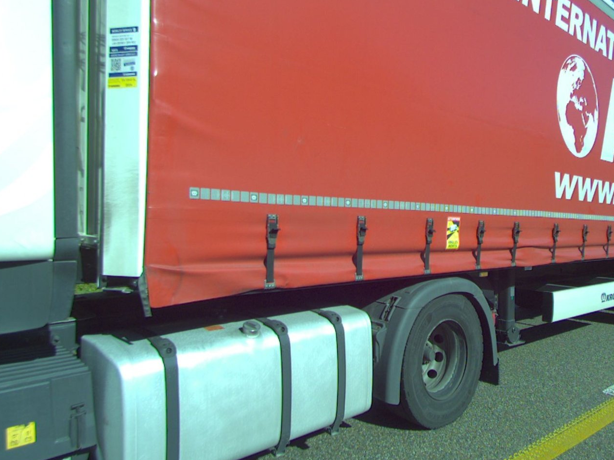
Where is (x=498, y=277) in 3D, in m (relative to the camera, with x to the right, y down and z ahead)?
(1.83, 0.44, 4.50)

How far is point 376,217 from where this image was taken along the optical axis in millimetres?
3566

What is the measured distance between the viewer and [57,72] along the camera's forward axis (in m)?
1.99

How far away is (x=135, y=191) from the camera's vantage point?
7.54ft

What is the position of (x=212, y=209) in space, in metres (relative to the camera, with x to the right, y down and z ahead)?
(-0.55, -0.11, 2.85)

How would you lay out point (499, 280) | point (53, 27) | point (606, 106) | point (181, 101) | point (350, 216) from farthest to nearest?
point (606, 106) > point (499, 280) > point (350, 216) > point (181, 101) > point (53, 27)

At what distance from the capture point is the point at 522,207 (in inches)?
163

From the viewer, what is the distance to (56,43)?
6.52 feet

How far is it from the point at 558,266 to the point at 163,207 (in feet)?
16.9

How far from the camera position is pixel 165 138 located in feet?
7.41

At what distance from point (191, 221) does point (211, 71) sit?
696mm

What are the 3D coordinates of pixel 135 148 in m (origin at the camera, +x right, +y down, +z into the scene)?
(-0.80, -0.37, 2.30)

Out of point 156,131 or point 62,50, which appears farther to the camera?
point 156,131

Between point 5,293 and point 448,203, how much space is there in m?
3.45

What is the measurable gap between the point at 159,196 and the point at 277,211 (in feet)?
3.13

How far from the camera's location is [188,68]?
2.27 m

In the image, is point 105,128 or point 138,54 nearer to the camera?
point 105,128

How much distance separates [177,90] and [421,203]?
169cm

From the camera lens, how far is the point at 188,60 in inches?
89.2

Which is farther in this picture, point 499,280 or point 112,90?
point 499,280

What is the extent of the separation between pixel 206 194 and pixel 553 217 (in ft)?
13.1

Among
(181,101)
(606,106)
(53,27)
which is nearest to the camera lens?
(53,27)

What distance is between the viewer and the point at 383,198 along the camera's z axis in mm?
3159
